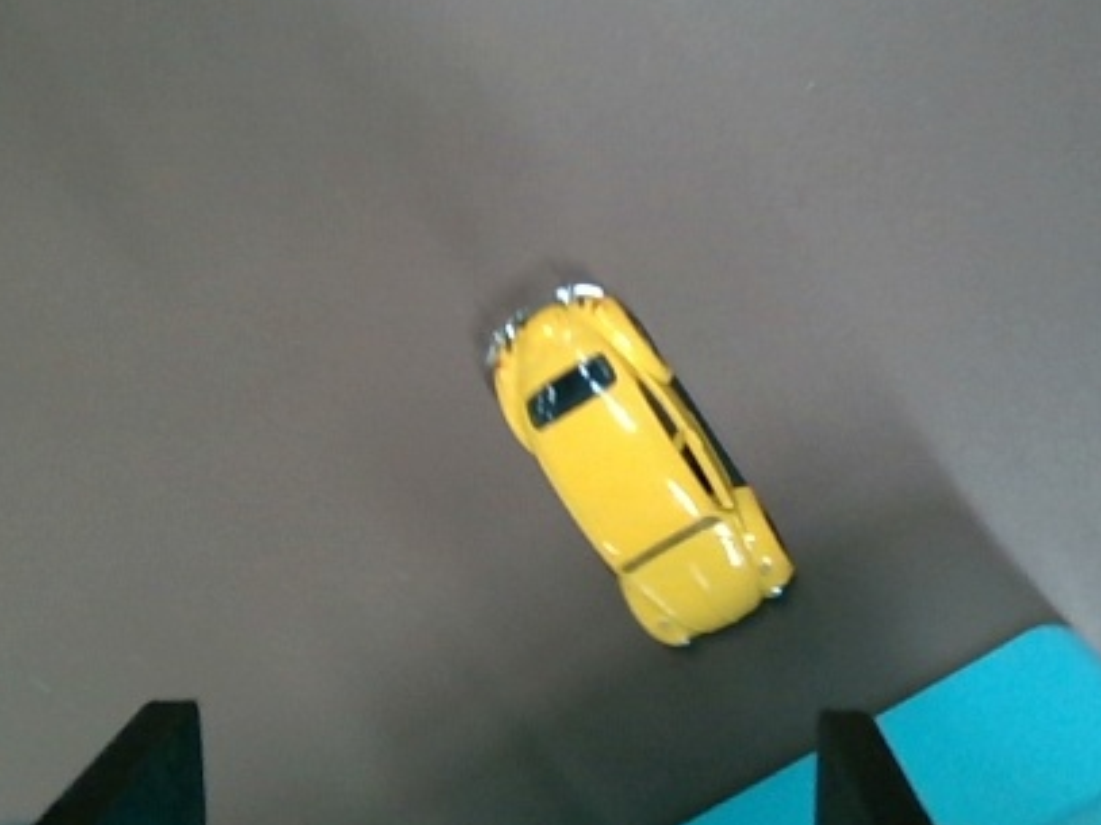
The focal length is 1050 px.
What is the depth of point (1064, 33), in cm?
28.2
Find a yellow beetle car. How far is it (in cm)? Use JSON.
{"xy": [591, 398], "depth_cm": 28.1}
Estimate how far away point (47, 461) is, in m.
0.332
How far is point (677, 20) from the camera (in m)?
0.290
